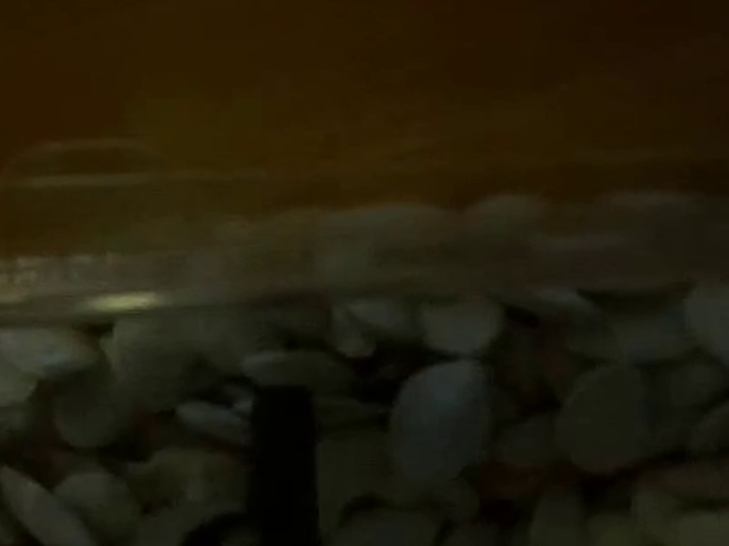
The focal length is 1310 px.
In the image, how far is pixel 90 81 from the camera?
18.9 cm

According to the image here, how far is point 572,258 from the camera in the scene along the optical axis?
0.169 meters

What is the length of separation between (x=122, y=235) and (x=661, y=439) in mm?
84

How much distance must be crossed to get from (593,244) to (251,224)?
4.9 cm

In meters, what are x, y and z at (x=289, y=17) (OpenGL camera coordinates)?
(-0.011, 0.036, -0.186)

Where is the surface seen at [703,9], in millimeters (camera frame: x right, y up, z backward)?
(47, 37, -186)

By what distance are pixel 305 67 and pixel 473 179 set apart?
0.030 meters

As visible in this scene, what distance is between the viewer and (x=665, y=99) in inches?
7.51

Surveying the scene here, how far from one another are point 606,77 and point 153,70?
6.5 cm

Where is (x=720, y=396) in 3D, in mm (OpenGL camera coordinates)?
(47, -17, -178)

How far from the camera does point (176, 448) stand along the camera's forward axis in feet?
0.583

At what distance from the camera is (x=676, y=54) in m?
0.188

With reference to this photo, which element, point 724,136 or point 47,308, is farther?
point 724,136

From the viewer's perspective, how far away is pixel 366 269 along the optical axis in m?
0.169

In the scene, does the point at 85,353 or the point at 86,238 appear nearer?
the point at 85,353

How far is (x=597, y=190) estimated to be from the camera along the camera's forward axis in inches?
7.71

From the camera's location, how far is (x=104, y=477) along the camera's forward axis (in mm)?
174

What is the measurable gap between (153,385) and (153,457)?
0.012 metres

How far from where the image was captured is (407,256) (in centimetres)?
17.1

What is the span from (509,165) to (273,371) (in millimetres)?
48
